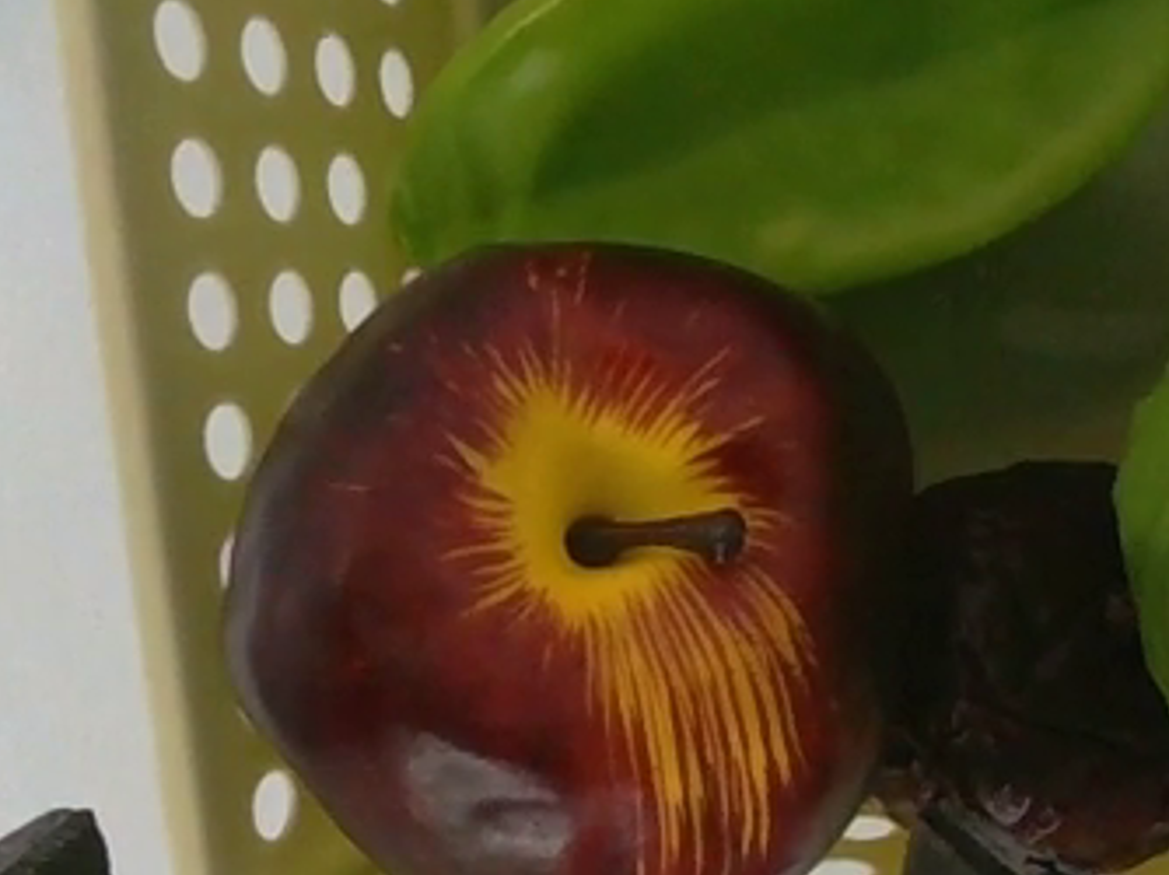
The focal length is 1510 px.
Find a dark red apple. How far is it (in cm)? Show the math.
Position in the image: (565, 568)
Opposite edges: (237, 556), (892, 623)
Size in the image = sqrt((892 - 237)^2 + (623 - 556)^2) = 658 px
Physical size ≈ 6.3 cm
Depth = focal length * physical size / size in the image = 1510 * 6.3 / 658 = 14.5 cm
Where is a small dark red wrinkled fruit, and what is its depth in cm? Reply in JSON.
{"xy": [1037, 743], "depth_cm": 17.3}
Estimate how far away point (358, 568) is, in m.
0.14
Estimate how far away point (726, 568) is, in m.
0.13
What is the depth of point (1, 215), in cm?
26.7
